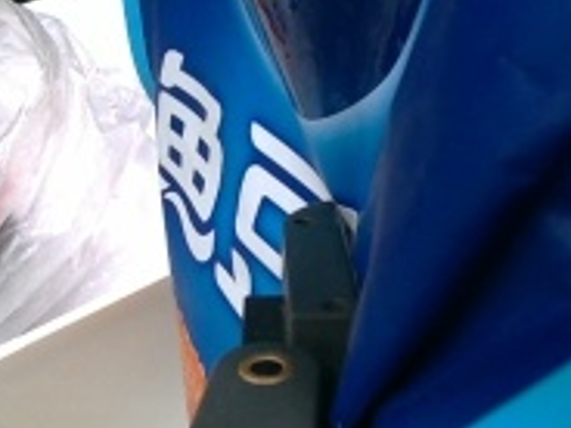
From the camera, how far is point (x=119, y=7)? Around 54.4 cm
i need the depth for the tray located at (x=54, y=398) Around 21.4 cm
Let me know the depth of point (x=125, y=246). Around 31.5 cm
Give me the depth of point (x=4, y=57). Around 39.0 cm
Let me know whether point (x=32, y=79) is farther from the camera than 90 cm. No
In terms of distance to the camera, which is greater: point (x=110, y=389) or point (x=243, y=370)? Point (x=110, y=389)
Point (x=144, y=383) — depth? Around 23.1 cm
